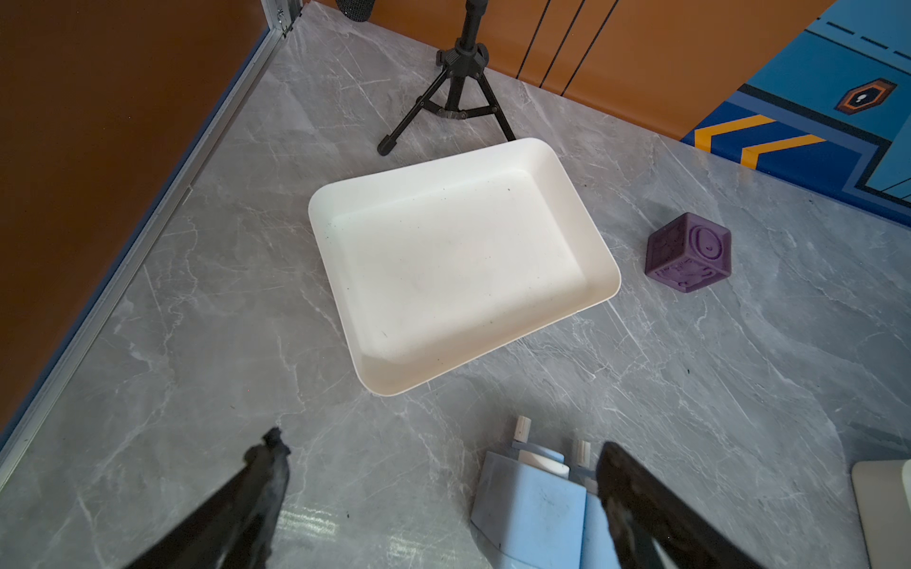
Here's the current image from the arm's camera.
What left-right shift would put the TCP in line with the white tray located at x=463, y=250 in m? 0.018 to the right
